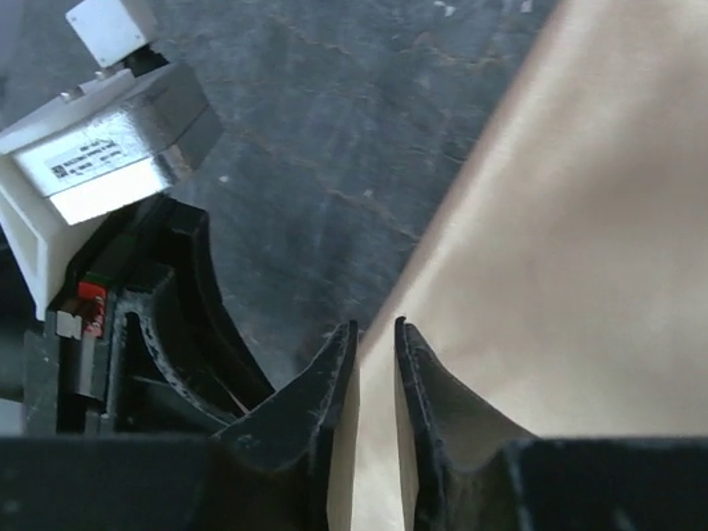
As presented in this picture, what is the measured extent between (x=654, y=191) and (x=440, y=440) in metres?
0.119

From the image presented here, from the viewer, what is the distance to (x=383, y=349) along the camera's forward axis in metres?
0.230

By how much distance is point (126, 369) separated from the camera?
0.184m

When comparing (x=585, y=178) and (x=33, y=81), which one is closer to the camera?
(x=585, y=178)

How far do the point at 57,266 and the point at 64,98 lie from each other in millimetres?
47

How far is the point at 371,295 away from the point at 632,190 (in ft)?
0.357

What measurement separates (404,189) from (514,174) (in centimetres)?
4.8

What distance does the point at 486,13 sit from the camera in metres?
0.196

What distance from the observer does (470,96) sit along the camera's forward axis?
200mm

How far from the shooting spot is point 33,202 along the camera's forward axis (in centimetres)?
15.7

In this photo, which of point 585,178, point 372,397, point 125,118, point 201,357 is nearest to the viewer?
point 125,118

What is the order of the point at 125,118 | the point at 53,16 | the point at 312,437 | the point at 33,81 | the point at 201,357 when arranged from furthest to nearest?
1. the point at 33,81
2. the point at 53,16
3. the point at 201,357
4. the point at 125,118
5. the point at 312,437

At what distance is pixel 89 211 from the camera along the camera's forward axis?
0.523ft

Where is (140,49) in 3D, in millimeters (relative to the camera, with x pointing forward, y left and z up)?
(178, 65, 66)

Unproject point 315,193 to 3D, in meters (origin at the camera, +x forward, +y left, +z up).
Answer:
(0.258, 0.017, 0.032)

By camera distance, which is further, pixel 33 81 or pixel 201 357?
pixel 33 81

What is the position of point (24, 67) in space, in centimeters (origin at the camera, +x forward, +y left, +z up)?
(53.4, 29.8, 18.0)

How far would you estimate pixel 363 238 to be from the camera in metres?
0.238

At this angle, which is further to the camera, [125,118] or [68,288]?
[68,288]

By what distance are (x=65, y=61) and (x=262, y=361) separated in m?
0.329

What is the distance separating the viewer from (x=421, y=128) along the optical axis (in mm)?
216

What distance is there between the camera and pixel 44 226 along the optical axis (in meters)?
0.159

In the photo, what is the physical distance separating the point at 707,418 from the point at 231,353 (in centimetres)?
15.9
